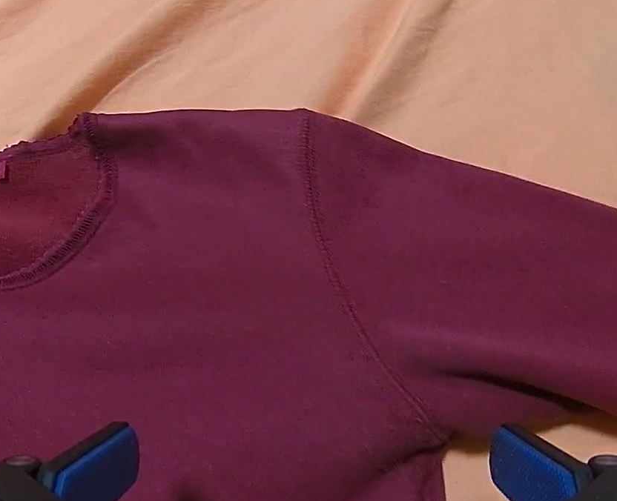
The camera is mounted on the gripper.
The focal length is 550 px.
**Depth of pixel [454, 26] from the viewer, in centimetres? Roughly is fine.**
about 35 cm

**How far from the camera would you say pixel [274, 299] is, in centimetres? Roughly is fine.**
about 24 cm

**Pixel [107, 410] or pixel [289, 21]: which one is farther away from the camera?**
pixel [289, 21]

